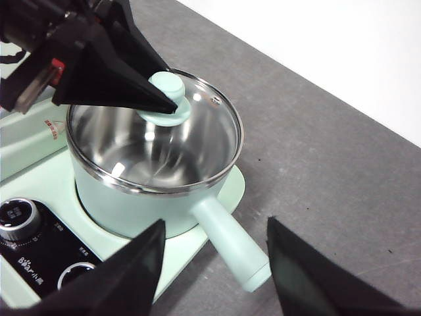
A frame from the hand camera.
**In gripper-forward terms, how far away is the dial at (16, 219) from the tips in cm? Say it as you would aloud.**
eleven centimetres

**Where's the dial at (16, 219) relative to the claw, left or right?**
left

